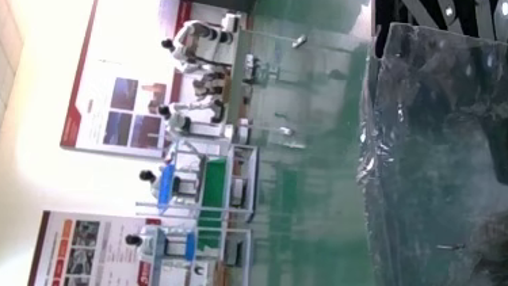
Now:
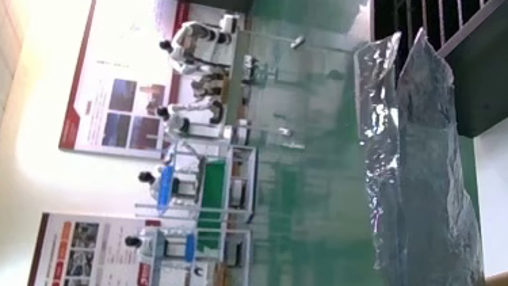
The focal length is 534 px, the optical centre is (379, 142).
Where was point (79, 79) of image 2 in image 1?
[81, 77]
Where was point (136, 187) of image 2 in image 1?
[136, 186]
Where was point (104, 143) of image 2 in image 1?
[106, 141]
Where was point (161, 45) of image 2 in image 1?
[163, 44]
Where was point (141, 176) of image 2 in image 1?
[142, 175]
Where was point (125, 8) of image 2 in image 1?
[127, 7]
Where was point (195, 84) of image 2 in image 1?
[197, 83]
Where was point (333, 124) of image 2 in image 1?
[335, 123]
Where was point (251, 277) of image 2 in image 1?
[251, 276]
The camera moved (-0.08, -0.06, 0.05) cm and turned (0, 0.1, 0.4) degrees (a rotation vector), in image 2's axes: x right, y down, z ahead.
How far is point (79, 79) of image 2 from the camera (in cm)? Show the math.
Same point in image 1: (81, 77)
Lens distortion: small
With the camera's turn undone = (81, 77) rotated by (0, -0.1, -0.4) degrees = (79, 79)
Parallax in x = 79 - 79 = 0 px, too small to triangulate
Estimated depth ≈ 682.9 cm
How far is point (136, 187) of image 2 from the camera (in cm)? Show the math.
Same point in image 1: (136, 186)
Lens distortion: small
With the camera's turn undone = (136, 186) rotated by (0, -0.1, -0.4) degrees = (135, 188)
Parallax in x = 135 - 136 = -1 px, too small to triangulate
Estimated depth ≈ 672.4 cm
